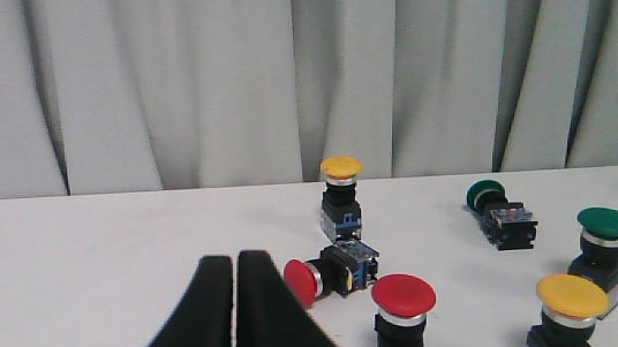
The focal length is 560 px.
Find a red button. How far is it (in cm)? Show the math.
Position in the image: (406, 295)
Edges: (373, 288), (433, 303)
Span in pixels = sqrt((433 - 373)**2 + (303 - 288)**2) = 62 px
Physical span ~ 3.7 cm
Depth = focal length * physical span / span in pixels = 560 * 3.7 / 62 = 33.4 cm
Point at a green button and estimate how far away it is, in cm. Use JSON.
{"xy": [598, 220], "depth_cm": 41.2}
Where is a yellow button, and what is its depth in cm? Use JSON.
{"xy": [570, 295], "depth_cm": 33.3}
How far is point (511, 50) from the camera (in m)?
0.625
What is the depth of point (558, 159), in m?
0.675
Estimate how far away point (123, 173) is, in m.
0.680
